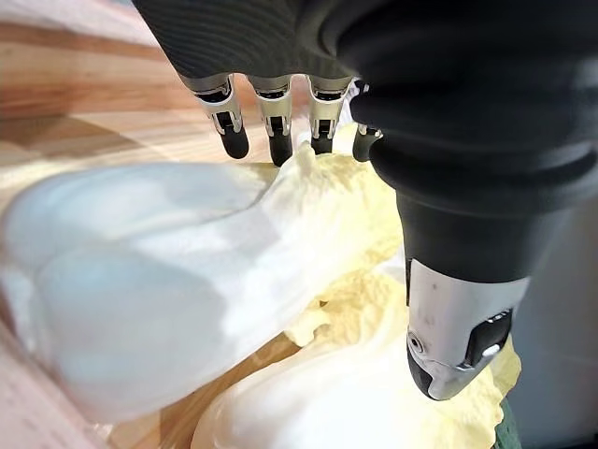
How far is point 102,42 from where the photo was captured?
129 millimetres

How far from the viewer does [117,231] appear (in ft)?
0.339

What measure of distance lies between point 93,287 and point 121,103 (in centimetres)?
12.5

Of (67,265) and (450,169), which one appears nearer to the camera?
(450,169)

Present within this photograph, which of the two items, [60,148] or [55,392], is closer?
[55,392]

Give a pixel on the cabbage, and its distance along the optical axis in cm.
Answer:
(168, 300), 7.5 cm

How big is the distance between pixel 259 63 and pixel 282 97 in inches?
2.29

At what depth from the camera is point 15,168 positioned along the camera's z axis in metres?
0.110

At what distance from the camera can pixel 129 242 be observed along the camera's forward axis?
0.102 m

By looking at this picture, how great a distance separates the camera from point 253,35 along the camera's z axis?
72mm

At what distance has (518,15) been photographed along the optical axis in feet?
0.128

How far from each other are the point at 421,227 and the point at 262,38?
2.45 inches

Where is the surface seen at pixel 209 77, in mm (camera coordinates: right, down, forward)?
(-34, -54, 99)

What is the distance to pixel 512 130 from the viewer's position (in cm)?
4.5

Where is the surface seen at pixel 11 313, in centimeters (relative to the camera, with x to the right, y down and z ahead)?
(-6.5, 1.8, 6.2)

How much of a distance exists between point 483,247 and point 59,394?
0.098 m

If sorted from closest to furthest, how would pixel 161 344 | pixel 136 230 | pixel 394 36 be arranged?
pixel 394 36, pixel 161 344, pixel 136 230

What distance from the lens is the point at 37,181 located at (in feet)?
0.353
